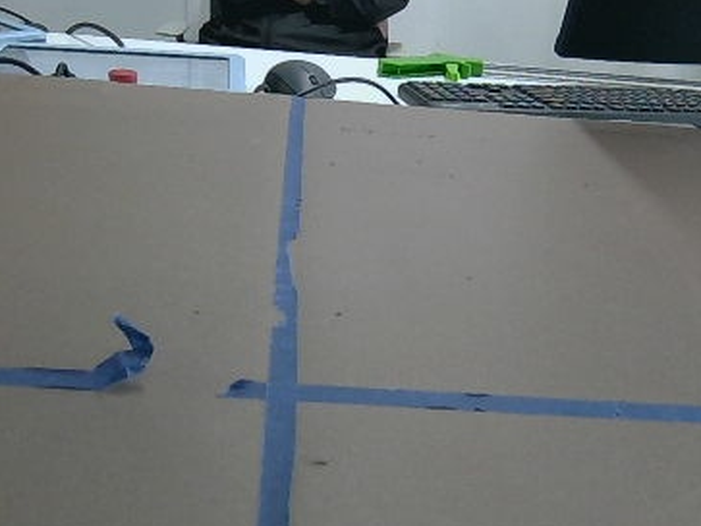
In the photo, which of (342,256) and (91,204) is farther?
(91,204)

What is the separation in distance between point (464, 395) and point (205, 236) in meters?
0.16

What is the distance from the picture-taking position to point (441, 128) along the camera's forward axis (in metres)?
0.62

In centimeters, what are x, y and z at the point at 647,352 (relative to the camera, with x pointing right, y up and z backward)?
(11.6, -3.5, -34.9)

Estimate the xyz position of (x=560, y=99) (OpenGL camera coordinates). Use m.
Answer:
(0.260, 0.202, -1.104)

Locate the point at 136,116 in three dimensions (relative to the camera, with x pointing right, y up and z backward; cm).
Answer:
(-13.8, 9.4, -57.4)

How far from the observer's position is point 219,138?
54.9cm

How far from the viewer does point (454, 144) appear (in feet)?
1.94

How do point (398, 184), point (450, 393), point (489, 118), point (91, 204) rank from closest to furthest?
point (450, 393) < point (91, 204) < point (398, 184) < point (489, 118)

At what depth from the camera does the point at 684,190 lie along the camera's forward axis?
54.4 centimetres

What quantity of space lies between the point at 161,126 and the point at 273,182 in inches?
4.62

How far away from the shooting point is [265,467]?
0.26m

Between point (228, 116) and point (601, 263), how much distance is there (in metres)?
0.28

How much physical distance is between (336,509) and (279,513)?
0.02m

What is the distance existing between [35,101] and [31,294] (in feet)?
0.92

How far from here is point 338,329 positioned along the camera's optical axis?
0.34 m

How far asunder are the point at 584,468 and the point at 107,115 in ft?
1.33

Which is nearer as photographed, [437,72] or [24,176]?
[24,176]

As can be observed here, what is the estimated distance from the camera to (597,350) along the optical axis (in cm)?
34.7

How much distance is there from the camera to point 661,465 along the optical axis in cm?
28.1

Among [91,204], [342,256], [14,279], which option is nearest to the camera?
[14,279]

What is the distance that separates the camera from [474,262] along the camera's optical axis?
41.5 cm

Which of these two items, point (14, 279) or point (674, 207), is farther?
point (674, 207)
